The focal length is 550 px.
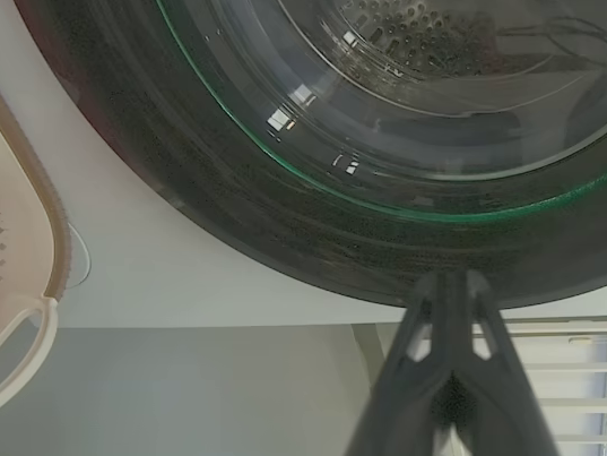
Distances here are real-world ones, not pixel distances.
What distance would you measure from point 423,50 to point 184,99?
0.533 ft

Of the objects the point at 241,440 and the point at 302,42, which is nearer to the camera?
the point at 302,42

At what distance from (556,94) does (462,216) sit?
0.11m

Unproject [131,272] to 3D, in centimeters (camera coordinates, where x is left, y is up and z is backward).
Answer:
(14.7, -4.1, -54.8)

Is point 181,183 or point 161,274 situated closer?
point 181,183

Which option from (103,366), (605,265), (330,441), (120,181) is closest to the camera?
(605,265)

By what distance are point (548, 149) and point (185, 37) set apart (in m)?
0.25

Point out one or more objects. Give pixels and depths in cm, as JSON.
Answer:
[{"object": "dotted drum", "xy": [405, 26], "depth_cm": 38.4}]

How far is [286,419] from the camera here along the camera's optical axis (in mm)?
1242

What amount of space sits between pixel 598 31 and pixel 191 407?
32.13 inches

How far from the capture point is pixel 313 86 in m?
0.41

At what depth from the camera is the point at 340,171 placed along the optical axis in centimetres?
39.6

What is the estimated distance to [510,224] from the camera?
366 millimetres

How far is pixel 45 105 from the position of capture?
0.46 meters

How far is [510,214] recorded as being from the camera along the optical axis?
0.37 metres

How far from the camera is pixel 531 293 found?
0.35 metres

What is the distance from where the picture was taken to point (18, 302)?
494 millimetres

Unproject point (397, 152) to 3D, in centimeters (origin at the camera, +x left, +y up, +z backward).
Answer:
(-7.0, 5.6, -40.7)
